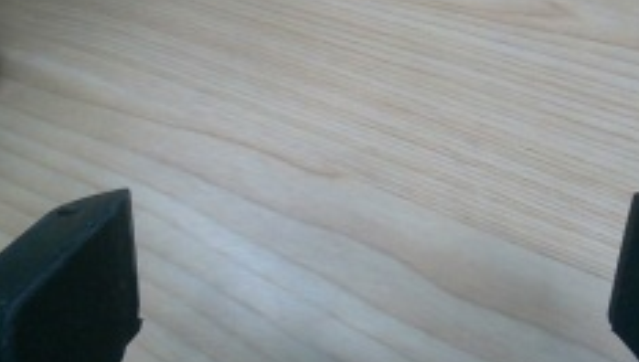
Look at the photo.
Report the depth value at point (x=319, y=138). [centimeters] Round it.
17 centimeters.
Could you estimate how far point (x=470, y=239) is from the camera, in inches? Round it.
About 6 inches.
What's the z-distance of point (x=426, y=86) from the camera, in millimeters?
Somewhere near 178 millimeters.
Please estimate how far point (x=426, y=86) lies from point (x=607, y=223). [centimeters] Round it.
About 6 centimeters.
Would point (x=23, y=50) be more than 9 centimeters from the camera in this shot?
Yep.
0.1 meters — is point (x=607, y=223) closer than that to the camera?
Nope.
